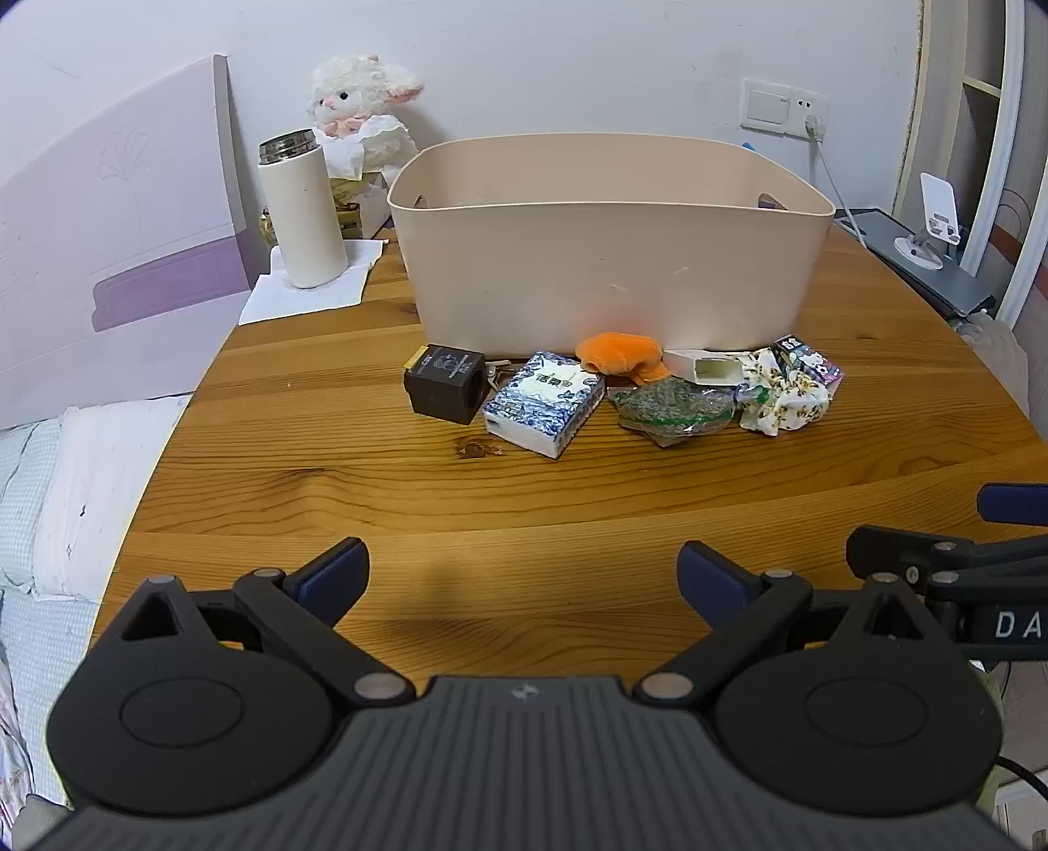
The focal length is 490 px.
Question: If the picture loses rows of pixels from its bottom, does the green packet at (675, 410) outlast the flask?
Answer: no

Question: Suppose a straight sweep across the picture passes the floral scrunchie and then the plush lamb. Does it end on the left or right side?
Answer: left

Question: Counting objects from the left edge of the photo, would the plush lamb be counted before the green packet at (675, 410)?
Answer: yes

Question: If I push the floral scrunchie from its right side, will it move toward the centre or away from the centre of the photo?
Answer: toward the centre

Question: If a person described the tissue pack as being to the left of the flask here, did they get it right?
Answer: no

